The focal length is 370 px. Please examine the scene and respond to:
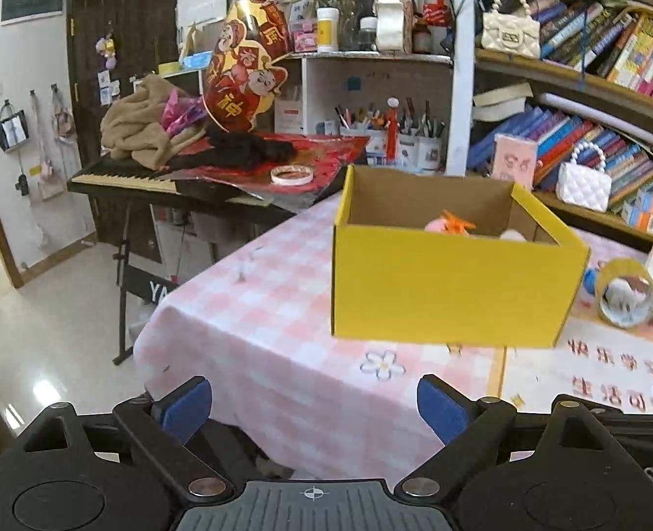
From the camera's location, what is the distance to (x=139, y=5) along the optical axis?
1.28m

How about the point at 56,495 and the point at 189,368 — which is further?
the point at 189,368

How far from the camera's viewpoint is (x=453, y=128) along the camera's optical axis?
27.72 inches

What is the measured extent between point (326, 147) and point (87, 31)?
77.49 inches

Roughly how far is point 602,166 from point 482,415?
809mm

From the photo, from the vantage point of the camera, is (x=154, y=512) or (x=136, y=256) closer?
(x=154, y=512)

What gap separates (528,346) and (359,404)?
189 mm

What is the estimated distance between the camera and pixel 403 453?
0.972 feet

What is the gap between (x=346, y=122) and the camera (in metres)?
0.97

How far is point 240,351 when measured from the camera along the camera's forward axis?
0.36 metres

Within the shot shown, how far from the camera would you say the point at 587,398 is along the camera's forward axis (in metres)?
0.27

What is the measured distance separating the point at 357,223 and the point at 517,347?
10.83 inches

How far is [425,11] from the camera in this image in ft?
2.32

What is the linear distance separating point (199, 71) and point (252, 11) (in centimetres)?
32.0

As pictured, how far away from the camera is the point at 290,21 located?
87.3 centimetres

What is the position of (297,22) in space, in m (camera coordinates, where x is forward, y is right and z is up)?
(0.846, -0.074, 0.674)

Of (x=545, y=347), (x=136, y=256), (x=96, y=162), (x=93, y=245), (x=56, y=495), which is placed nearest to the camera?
(x=56, y=495)

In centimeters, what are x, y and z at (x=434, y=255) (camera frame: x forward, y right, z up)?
(29.5, 9.0, 0.9)

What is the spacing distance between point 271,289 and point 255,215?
10.52 inches

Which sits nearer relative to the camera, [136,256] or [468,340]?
[468,340]

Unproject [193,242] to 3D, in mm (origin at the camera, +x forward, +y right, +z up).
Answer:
(1331, -505, 92)

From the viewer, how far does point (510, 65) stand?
25.64 inches

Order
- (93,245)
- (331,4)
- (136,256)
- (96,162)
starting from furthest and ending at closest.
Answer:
(93,245)
(136,256)
(96,162)
(331,4)
